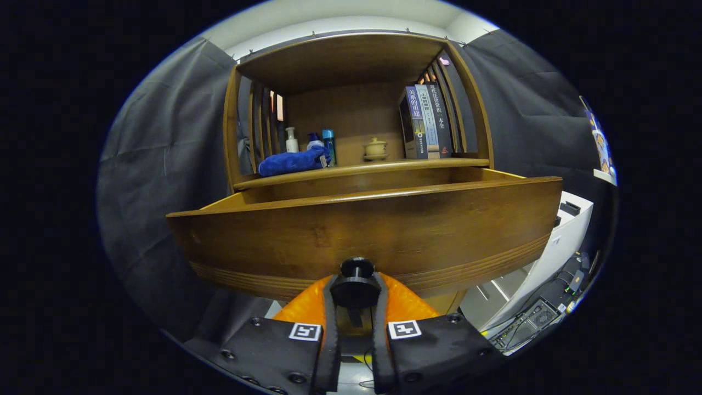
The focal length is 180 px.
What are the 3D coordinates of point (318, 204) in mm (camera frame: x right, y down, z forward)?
(-27, 0, 131)

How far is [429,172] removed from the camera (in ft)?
1.34

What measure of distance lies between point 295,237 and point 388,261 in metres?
0.08

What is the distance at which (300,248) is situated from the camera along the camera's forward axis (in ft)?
0.48

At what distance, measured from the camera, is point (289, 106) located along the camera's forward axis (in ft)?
1.97

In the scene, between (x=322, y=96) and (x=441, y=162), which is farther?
(x=322, y=96)

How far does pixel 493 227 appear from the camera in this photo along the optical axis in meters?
0.13

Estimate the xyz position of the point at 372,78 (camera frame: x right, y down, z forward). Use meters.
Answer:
(0.064, -0.553, 0.520)

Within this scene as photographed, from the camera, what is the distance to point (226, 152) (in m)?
0.31

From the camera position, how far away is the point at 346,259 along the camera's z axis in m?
0.14

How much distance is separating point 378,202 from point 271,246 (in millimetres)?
105

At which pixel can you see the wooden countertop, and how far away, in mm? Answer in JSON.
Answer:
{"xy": [384, 165], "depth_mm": 305}

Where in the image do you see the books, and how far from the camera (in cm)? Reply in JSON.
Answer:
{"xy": [428, 121], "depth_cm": 41.5}

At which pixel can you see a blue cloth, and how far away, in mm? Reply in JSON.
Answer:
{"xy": [293, 161], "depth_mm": 420}

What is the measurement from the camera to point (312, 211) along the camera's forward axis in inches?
5.24

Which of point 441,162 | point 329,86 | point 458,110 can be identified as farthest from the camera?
point 329,86

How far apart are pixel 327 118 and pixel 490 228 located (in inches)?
26.69

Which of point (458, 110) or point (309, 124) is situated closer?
point (458, 110)

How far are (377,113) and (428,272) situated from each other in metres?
0.66

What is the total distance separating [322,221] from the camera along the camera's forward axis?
0.14 metres

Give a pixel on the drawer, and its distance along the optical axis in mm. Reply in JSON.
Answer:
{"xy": [361, 230], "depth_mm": 138}
